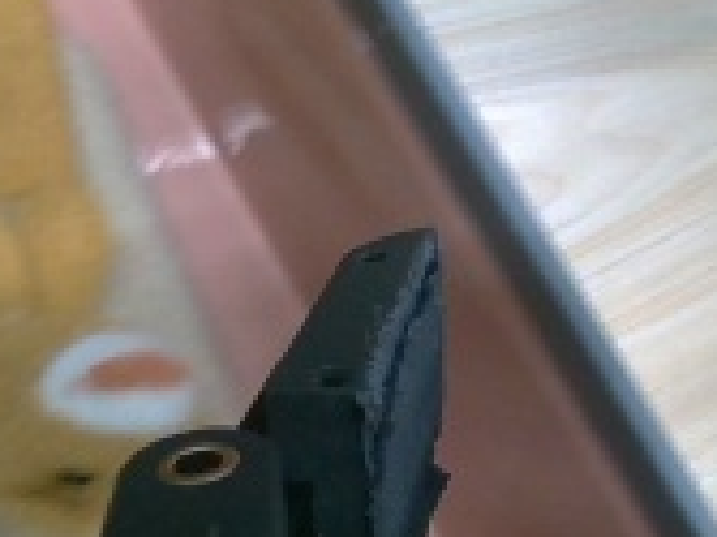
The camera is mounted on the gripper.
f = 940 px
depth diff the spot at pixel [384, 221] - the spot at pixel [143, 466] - 11.4 cm
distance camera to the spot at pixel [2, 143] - 20.0 cm
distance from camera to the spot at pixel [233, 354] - 22.2 cm
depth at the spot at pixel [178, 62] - 23.7 cm
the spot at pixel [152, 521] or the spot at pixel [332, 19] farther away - the spot at pixel [332, 19]
